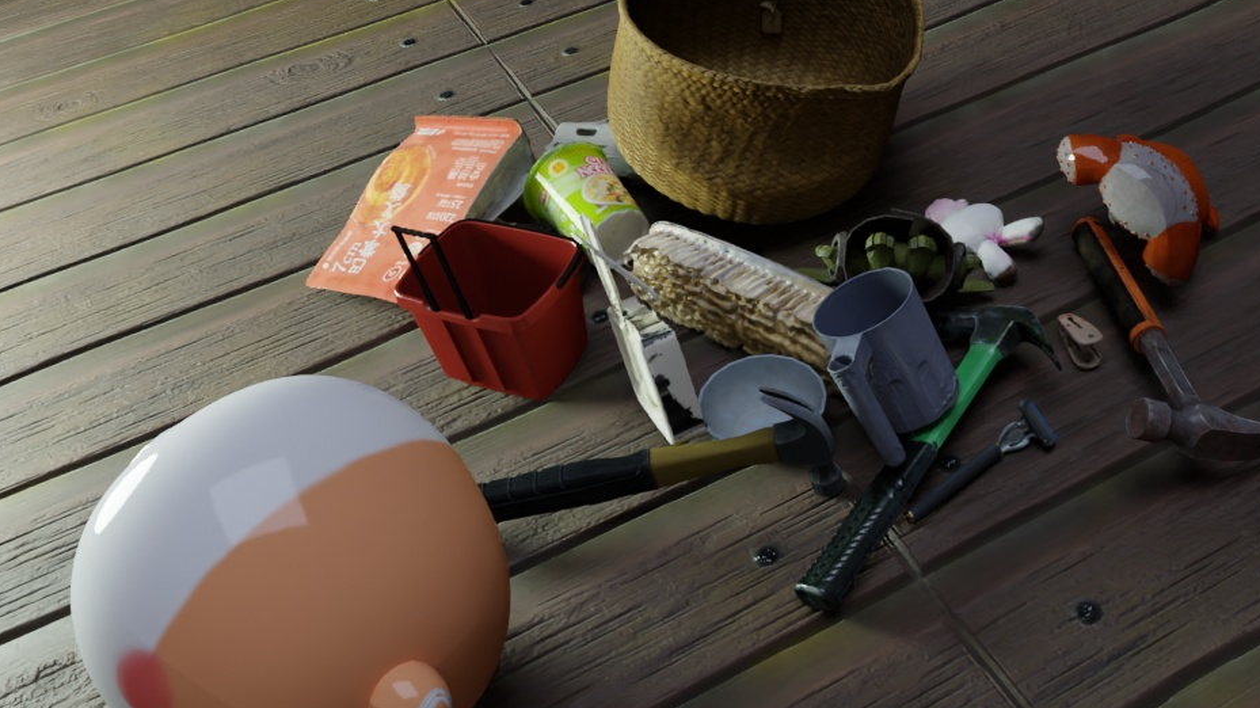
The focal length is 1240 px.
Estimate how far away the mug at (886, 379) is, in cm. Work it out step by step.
Edges: (825, 299), (905, 461)
True size ≈ 13.9 cm
Apparent size = sqrt((905 - 825)^2 + (461 - 299)^2) = 181 px
Distance = focal length * true size / apparent size = 1240 * 13.9 / 181 = 95.2 cm
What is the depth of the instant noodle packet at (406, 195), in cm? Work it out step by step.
Edges: (497, 118), (361, 296)
True size ≈ 22.6 cm
Apparent size = sqrt((497 - 361)^2 + (296 - 118)^2) = 224 px
Distance = focal length * true size / apparent size = 1240 * 22.6 / 224 = 125.1 cm
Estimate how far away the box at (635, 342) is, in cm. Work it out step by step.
Edges: (588, 218), (670, 444)
True size ≈ 19.4 cm
Apparent size = sqrt((670 - 588)^2 + (444 - 218)^2) = 240 px
Distance = focal length * true size / apparent size = 1240 * 19.4 / 240 = 100.2 cm
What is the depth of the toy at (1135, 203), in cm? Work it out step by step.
Edges: (1064, 137), (1190, 276)
True size ≈ 17.0 cm
Apparent size = sqrt((1190 - 1064)^2 + (276 - 137)^2) = 188 px
Distance = focal length * true size / apparent size = 1240 * 17.0 / 188 = 112.1 cm
